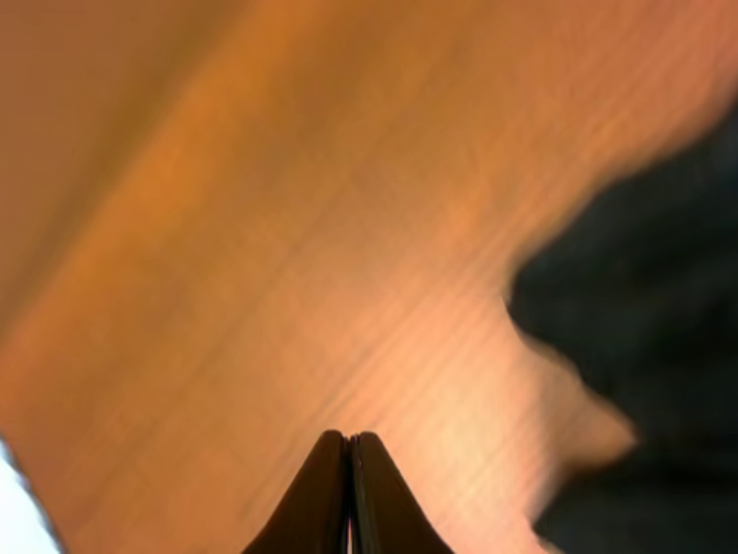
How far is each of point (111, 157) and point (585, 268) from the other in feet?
1.183

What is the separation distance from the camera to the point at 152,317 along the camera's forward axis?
0.366 metres

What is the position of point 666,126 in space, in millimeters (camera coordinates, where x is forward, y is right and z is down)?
(269, 158, -80)

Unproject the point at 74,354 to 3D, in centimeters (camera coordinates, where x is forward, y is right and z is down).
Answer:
(38.6, -23.5, 6.2)

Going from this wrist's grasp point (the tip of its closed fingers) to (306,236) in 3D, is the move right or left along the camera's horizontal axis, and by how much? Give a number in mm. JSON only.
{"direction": "left", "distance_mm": 38}

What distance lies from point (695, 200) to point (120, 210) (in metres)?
0.396

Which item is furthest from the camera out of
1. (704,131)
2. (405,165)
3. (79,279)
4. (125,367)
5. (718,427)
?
(79,279)

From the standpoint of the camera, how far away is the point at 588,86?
288mm

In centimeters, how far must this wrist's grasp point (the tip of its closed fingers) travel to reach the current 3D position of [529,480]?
19.9

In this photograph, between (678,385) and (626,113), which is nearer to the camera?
(678,385)

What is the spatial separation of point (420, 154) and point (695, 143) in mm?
147

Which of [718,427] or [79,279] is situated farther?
[79,279]

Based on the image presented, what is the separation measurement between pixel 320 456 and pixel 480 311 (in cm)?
21.7

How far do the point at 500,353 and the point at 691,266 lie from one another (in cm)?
10.2

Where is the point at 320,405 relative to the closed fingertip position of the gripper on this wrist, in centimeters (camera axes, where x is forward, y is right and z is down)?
(21.2, -2.6, 4.5)

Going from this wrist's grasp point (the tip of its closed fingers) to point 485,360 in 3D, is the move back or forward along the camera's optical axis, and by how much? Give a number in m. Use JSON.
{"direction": "forward", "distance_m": 0.184}

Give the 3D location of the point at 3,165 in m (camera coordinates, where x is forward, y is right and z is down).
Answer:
(0.338, -0.258, -0.079)

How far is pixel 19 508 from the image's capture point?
0.376 meters

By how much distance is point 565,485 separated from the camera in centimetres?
25.3

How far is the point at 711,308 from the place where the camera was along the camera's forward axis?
0.807 feet

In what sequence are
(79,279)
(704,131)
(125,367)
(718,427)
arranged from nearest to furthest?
(718,427) < (704,131) < (125,367) < (79,279)

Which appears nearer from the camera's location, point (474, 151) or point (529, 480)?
point (529, 480)

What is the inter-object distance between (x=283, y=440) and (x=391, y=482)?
0.257 metres

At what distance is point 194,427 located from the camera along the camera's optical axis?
0.335 m

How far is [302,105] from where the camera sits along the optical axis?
0.356 meters

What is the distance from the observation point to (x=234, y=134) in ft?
1.223

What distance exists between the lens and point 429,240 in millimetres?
304
